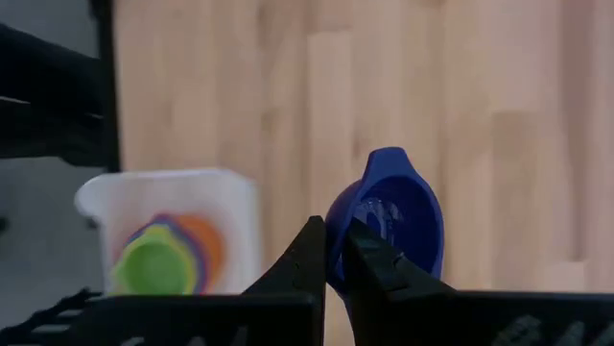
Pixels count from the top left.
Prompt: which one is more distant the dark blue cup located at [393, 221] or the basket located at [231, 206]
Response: The basket

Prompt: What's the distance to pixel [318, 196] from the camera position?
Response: 31.8 cm

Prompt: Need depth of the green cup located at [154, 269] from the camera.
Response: 25.3 cm

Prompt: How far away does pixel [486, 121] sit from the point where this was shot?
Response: 30.7 cm

